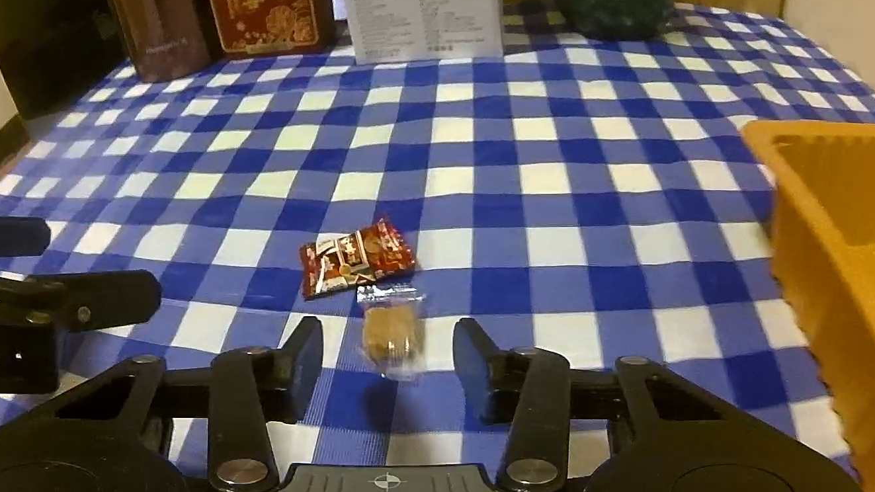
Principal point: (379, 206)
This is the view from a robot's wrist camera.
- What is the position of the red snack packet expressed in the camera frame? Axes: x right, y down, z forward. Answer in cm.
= (-1.4, 2.2, 23.6)
